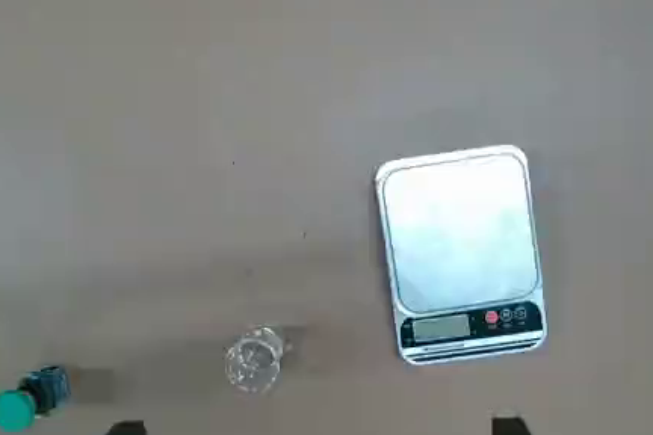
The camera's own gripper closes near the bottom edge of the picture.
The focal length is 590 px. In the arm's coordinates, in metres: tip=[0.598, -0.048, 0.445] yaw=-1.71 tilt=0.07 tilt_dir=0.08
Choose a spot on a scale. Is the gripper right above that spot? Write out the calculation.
Scale: pixel (457, 207)
Spot straight below the gripper: (357, 251)
Gap right in the image: about 0.096 m
Gap up in the image: about 0.044 m
Image right, in the arm's axes = (cos(yaw), sin(yaw)) = (cos(-1.71), sin(-1.71)) = (-0.139, -0.990)
Image up, in the arm's axes = (-sin(yaw), cos(yaw)) = (0.990, -0.139)
Move = gap right * image right + gap up * image up = 0.096 * (-0.139, -0.990) + 0.044 * (0.990, -0.139) = (0.030, -0.101) m
Goal = tip + move = (0.598, -0.048) + (0.030, -0.101) = (0.628, -0.149) m
Distance to move = sqrt(0.030^2 + (-0.101)^2) = 0.105 m
Lined up (within 0.02 m)? 0.105 >= 0.02, so no
